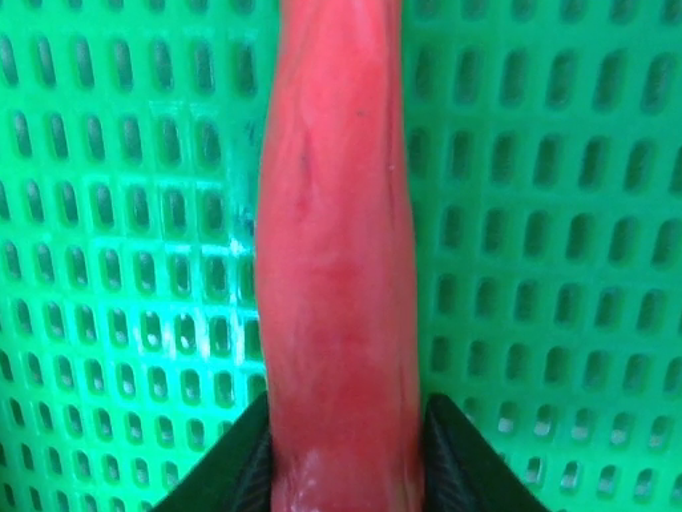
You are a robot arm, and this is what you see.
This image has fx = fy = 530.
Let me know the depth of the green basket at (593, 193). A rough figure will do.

Estimated at 3 inches.

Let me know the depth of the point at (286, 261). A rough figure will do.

Estimated at 3 inches.

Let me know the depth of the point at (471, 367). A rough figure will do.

Estimated at 4 inches.

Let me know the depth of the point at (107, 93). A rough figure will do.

Estimated at 3 inches.

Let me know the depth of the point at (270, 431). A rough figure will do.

Estimated at 3 inches.

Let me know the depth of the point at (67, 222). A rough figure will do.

Estimated at 4 inches.

